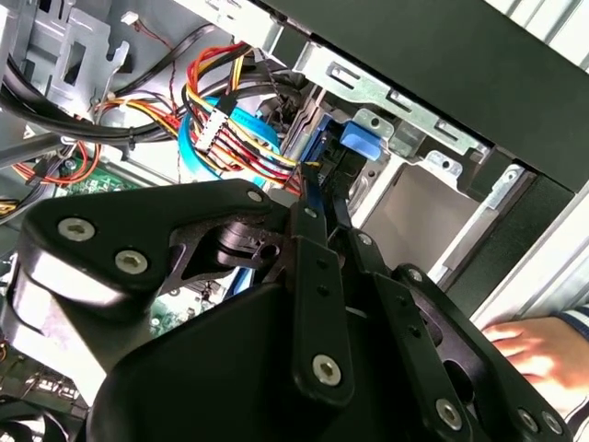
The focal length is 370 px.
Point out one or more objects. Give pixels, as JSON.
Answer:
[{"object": "disk", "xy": [319, 180]}]

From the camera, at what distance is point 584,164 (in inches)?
5.53

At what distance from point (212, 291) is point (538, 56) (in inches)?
11.45

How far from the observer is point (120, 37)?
0.902ft

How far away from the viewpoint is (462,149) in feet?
0.47

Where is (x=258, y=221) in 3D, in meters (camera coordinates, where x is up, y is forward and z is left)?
(-0.001, 0.110, 0.011)

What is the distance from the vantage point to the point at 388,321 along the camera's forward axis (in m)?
0.09

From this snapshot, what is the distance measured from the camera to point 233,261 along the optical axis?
11.0 cm

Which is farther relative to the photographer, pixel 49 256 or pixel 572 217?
pixel 572 217

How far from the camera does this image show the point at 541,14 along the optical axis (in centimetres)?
27.9

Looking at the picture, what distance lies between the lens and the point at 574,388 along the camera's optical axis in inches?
13.57

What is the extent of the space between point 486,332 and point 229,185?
380mm

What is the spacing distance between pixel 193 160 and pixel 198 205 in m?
0.06

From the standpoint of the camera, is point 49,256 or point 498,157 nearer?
point 49,256

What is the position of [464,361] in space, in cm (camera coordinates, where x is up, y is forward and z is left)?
(-3.9, 9.8, -4.6)

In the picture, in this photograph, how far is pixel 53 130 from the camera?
21.1 centimetres

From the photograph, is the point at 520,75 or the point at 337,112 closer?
the point at 520,75

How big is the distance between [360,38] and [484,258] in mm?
103
